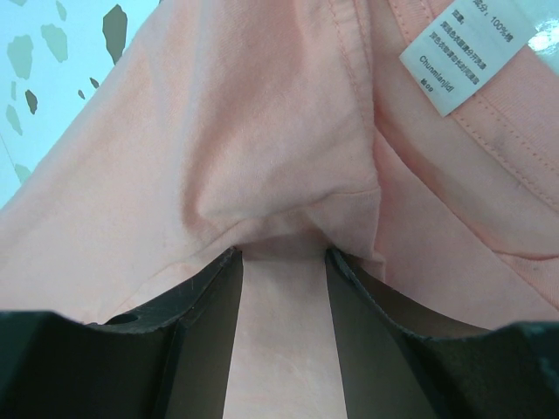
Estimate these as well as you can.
Suppose the white label at [476, 35] moved straight down the image without any sideways drift. Would it end up in the right half of the frame?
Answer:
yes
If the next step is grabbing the white label at [476, 35], which way, right or left in the camera image, should the gripper head?
Answer:
right
